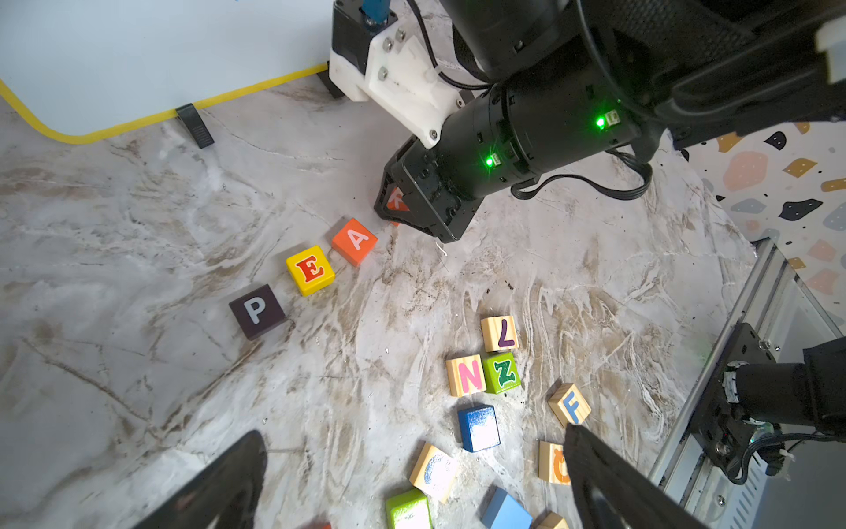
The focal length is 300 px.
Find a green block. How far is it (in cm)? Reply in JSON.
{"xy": [498, 366], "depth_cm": 26.9}
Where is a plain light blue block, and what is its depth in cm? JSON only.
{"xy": [503, 508], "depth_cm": 24.1}
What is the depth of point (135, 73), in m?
0.21
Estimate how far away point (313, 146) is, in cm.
29.3
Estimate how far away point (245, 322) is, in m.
0.22
